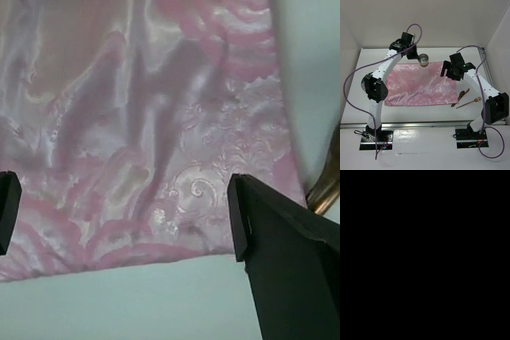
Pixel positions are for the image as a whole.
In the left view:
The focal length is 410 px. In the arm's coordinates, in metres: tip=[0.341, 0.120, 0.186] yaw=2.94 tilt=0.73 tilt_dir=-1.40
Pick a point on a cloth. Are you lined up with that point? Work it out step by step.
Cloth: at (107, 70)
Spot straight below the gripper: (200, 113)
Offset right in the picture: about -0.064 m
Offset up in the picture: about 0.031 m
Picture right, in the arm's axes = (cos(yaw), sin(yaw)) = (cos(2.94), sin(2.94)) = (-0.980, 0.200)
Picture up, in the arm's axes = (-sin(yaw), cos(yaw)) = (-0.200, -0.980)
Move = offset right * picture right + offset up * picture up = -0.064 * (-0.980, 0.200) + 0.031 * (-0.200, -0.980) = (0.057, -0.043) m
Goal = tip + move = (0.341, 0.120) + (0.057, -0.043) = (0.398, 0.077) m
Length of the move = sqrt(0.057^2 + (-0.043)^2) = 0.071 m
Lined up (within 0.02 m)? 0.071 >= 0.02, so no
